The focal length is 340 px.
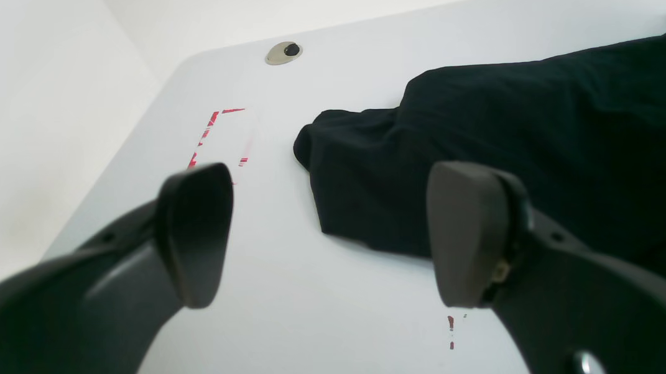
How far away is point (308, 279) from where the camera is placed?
0.954ft

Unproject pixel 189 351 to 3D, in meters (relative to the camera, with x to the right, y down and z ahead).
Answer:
(-0.118, 0.137, 0.274)

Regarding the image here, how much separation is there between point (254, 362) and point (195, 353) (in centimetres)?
5.6

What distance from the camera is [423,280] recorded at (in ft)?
0.856

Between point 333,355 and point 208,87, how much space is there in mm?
512

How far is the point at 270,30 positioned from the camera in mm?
689

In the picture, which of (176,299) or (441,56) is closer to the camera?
(176,299)

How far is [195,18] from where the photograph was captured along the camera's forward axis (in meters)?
0.701

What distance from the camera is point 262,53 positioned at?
2.136ft

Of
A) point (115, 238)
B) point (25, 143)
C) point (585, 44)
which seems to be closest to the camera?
point (115, 238)

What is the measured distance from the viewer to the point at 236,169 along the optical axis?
426mm

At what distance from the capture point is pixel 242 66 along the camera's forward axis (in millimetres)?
633

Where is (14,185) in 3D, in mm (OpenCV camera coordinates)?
(-524, -2, 559)

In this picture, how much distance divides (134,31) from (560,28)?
79.2 cm

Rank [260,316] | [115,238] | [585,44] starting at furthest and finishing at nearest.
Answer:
[585,44], [260,316], [115,238]

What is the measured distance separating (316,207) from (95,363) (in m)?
0.278

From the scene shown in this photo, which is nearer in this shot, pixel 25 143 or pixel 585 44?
pixel 585 44

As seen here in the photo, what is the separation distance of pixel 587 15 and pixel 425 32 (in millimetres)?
215

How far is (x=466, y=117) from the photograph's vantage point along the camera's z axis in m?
0.319

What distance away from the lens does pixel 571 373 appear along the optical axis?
0.204ft

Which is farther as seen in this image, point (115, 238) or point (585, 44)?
point (585, 44)

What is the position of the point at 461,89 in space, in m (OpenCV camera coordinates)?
(0.126, -0.095, 0.334)

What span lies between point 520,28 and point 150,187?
21.57 inches
